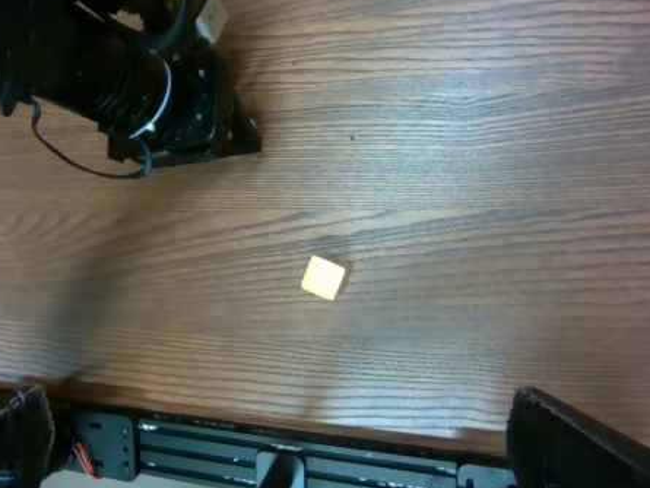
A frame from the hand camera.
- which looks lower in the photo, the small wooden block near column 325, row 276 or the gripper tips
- The gripper tips are lower in the photo.
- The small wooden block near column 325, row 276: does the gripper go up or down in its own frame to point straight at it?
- In the gripper's frame, pointing straight at the small wooden block near column 325, row 276 requires the gripper to move down.
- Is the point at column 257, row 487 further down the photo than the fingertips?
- Yes.
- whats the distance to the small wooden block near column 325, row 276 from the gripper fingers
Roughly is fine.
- Right now, the small wooden block near column 325, row 276 is 301 mm from the gripper tips.
